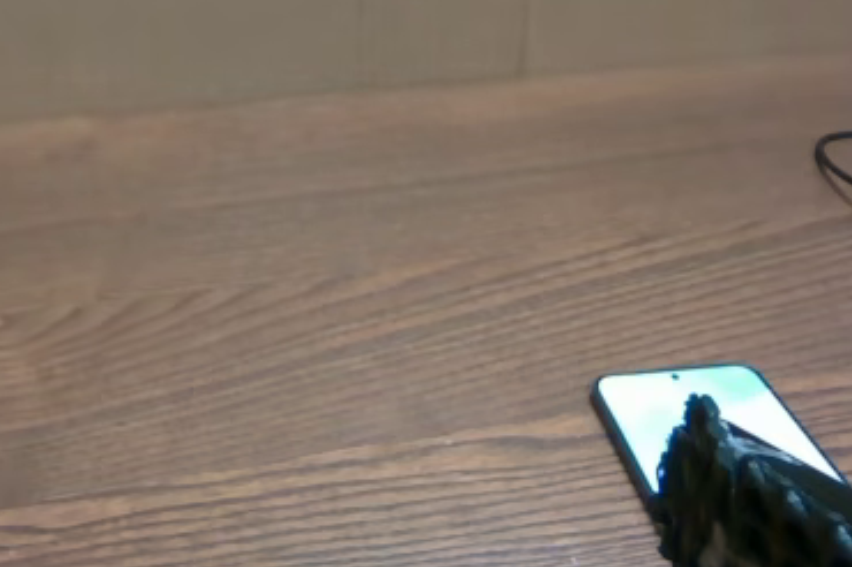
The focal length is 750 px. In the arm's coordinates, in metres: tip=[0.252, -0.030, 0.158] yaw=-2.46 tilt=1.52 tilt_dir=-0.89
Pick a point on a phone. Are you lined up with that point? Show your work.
Phone: at (636, 399)
Where the gripper would land if it went straight down: below the picture
Error right in the picture ~ 0.134 m
Error up in the picture ~ 0.165 m
Picture right, in the arm's axes = (cos(yaw), sin(yaw)) = (cos(-2.46), sin(-2.46)) = (-0.777, -0.630)
Picture up, in the arm's axes = (-sin(yaw), cos(yaw)) = (0.630, -0.777)
Move = error right * picture right + error up * picture up = 0.134 * (-0.777, -0.630) + 0.165 * (0.630, -0.777) = (0.000, -0.213) m
New position = tip + move = (0.252, -0.030) + (0.000, -0.213) = (0.252, -0.243) m
Distance to move = sqrt(0.000**2 + (-0.213)**2) = 0.213 m
Lined up (within 0.02 m)? 0.213 >= 0.02, so no
